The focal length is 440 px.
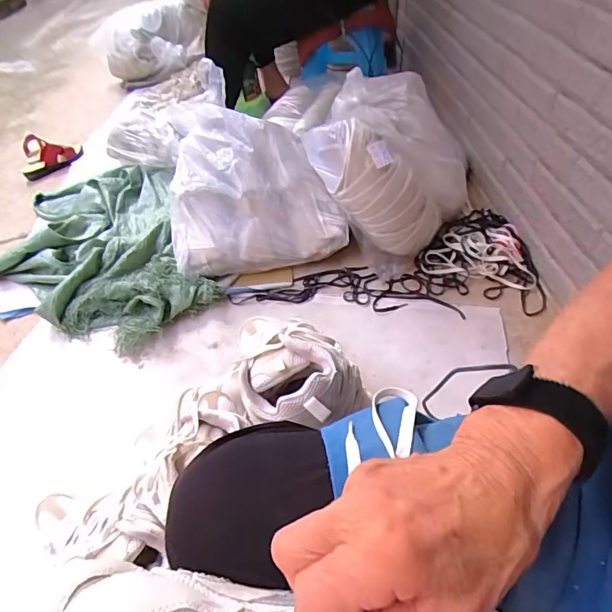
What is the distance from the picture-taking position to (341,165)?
0.967 meters

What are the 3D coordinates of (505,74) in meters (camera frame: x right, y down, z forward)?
(0.455, -0.527, 1.011)

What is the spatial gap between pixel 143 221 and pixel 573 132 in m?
1.106

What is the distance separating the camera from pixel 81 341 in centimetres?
100.9

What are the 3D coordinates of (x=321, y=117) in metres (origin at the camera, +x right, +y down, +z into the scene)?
(0.043, -0.530, 1.252)

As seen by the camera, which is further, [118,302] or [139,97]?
[139,97]

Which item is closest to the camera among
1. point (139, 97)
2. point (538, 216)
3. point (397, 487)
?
point (397, 487)

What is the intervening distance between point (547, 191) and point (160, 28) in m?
2.177

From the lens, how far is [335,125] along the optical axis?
973 millimetres

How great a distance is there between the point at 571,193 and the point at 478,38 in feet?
1.985

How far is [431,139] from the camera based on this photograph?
1.051 metres

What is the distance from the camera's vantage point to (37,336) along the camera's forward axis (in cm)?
101.5

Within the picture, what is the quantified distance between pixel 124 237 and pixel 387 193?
2.477ft

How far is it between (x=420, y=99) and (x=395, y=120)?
0.086 m

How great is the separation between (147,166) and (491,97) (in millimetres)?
1097

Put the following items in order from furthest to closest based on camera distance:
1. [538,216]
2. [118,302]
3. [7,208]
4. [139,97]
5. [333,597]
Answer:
[139,97] > [7,208] > [118,302] > [538,216] > [333,597]

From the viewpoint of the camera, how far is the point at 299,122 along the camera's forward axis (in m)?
1.280

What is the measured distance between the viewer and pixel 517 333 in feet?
2.846

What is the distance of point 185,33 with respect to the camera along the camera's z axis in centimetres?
224.5

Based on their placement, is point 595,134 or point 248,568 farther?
point 595,134

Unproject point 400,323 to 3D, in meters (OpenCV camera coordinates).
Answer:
(0.197, 0.037, 0.930)

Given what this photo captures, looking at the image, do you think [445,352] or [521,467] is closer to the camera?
[521,467]

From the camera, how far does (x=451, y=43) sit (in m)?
1.392
